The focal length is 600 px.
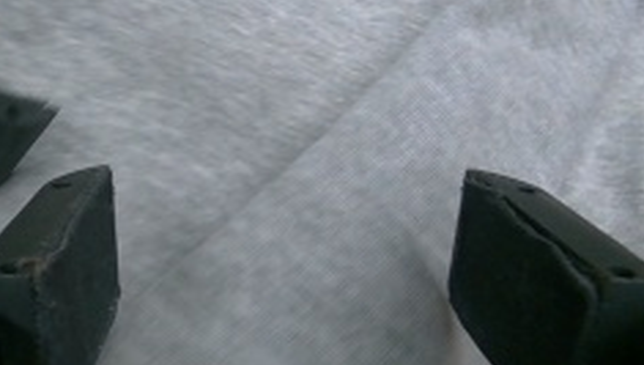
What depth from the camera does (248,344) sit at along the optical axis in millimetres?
122

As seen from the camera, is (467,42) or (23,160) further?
(467,42)

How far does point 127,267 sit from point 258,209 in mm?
28

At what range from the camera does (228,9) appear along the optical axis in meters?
0.157

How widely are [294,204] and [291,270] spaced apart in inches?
0.60

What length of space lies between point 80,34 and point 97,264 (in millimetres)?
83

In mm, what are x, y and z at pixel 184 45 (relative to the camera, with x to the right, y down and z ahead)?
(-35, -35, 150)

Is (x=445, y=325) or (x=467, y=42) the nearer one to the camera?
(x=445, y=325)

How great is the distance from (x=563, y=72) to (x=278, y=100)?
7.9cm

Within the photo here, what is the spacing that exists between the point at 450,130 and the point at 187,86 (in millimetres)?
63

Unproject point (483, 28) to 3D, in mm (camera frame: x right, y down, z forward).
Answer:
(43, -41, 168)

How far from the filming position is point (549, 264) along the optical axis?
80mm

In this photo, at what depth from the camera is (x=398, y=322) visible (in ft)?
0.364

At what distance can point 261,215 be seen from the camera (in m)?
0.119

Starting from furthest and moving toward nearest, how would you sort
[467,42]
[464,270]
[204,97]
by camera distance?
1. [467,42]
2. [204,97]
3. [464,270]

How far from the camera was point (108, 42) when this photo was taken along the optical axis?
0.477 ft

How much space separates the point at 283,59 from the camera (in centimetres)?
15.4

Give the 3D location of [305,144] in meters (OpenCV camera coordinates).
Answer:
(-0.004, -0.009, 0.137)

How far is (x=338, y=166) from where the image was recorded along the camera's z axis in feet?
0.422

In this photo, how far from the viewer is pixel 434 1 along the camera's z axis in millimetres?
171

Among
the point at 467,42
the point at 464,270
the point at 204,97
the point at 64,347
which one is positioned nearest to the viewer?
the point at 64,347

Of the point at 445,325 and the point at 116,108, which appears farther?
the point at 116,108

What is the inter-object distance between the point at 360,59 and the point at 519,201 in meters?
0.079
